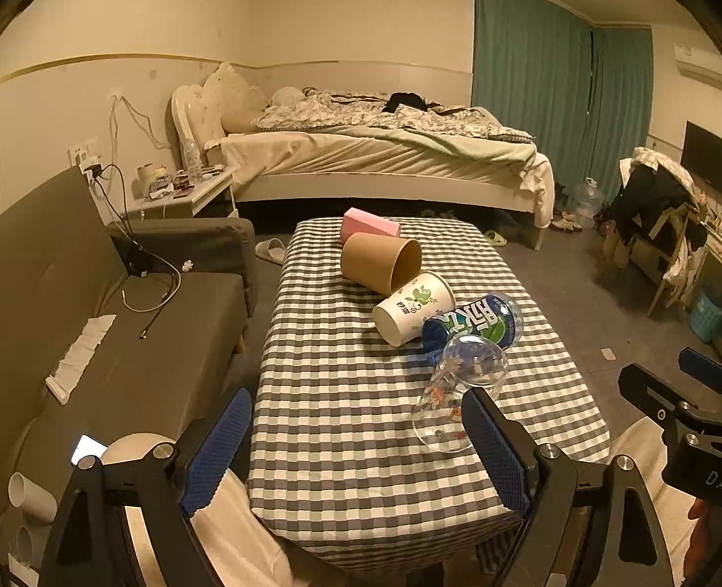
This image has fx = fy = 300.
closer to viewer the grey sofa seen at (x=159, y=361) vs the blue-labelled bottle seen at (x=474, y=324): the blue-labelled bottle
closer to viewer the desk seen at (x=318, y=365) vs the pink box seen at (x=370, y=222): the desk
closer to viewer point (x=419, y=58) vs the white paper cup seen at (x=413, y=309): the white paper cup seen at (x=413, y=309)
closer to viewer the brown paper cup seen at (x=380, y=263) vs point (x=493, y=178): the brown paper cup seen at (x=380, y=263)
